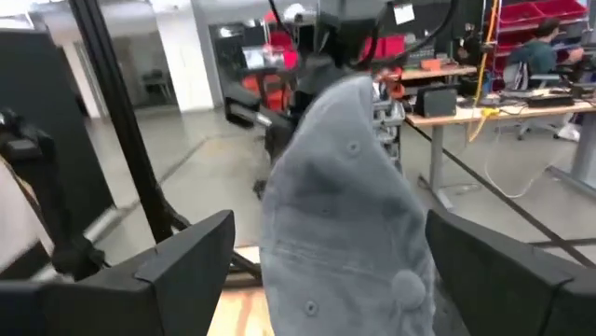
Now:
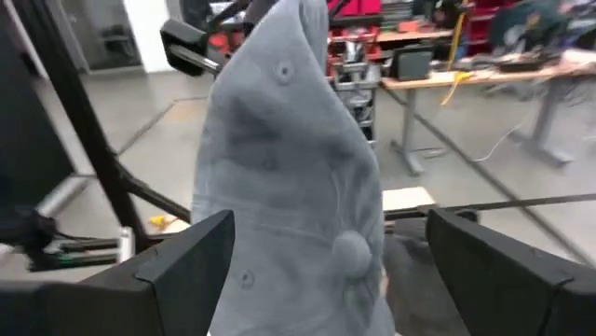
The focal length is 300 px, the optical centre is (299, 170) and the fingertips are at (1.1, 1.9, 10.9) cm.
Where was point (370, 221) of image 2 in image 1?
[422, 262]
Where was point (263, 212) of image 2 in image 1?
[322, 252]
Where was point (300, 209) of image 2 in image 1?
[356, 251]
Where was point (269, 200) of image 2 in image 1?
[327, 242]
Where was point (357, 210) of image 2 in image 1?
[410, 253]
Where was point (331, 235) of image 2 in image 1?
[387, 273]
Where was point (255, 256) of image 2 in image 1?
[318, 289]
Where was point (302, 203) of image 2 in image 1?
[357, 245]
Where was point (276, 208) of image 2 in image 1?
[334, 249]
